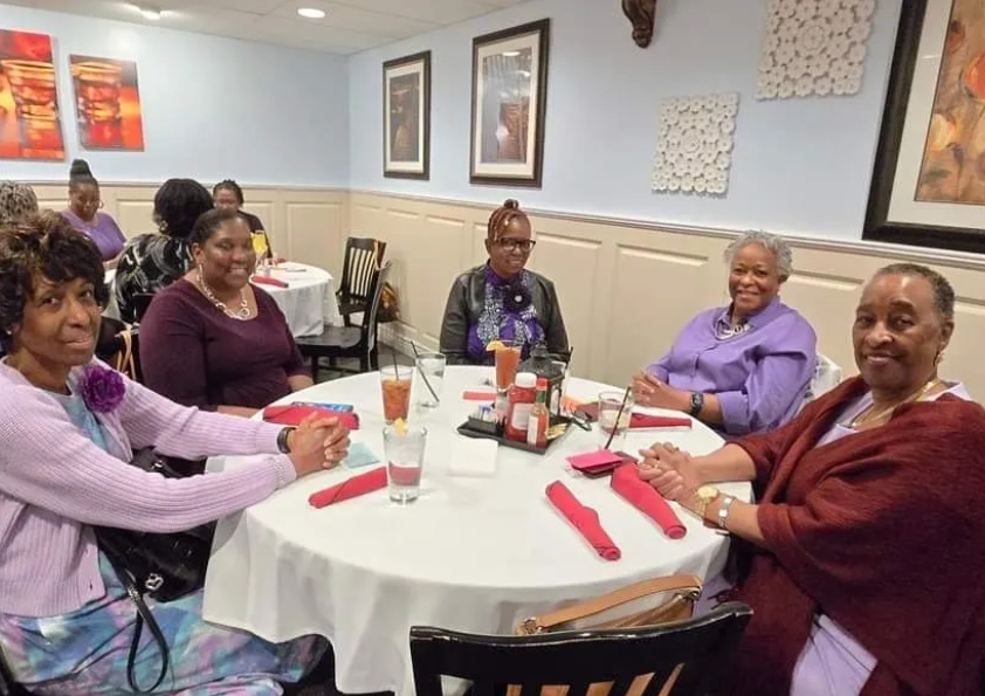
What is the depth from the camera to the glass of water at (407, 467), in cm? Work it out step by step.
Edges: (404, 422), (404, 504)
Actual size parallel to the image plane: about 16.4 cm
Apparent size = 504 - 422 = 82 px
Focal length: about 640 px
Depth = focal length * actual size / apparent size = 640 * 16.4 / 82 = 128.0 cm
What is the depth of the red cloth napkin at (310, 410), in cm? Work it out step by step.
Edges: (262, 412), (359, 418)
Actual size parallel to the image plane: about 25.0 cm
Apparent size = sqrt((359 - 262)^2 + (418 - 412)^2) = 97 px
Depth = focal length * actual size / apparent size = 640 * 25.0 / 97 = 164.9 cm
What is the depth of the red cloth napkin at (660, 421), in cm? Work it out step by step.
Edges: (630, 420), (691, 420)
Actual size parallel to the image plane: about 17.2 cm
Apparent size = 691 - 630 = 61 px
Depth = focal length * actual size / apparent size = 640 * 17.2 / 61 = 180.5 cm
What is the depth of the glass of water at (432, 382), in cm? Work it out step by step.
Edges: (429, 353), (430, 410)
Actual size parallel to the image plane: about 16.6 cm
Apparent size = sqrt((430 - 429)^2 + (410 - 353)^2) = 57 px
Depth = focal length * actual size / apparent size = 640 * 16.6 / 57 = 186.4 cm
